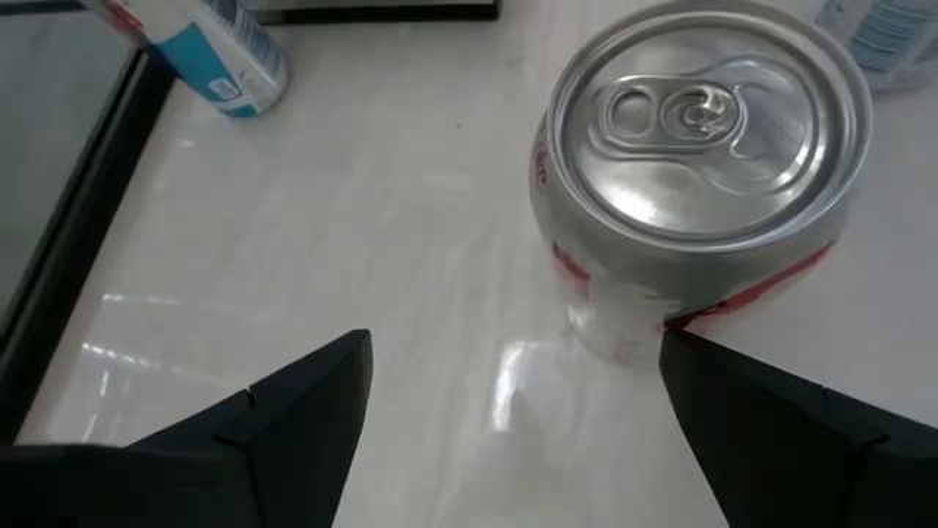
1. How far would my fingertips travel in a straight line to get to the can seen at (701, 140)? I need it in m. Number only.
0.058
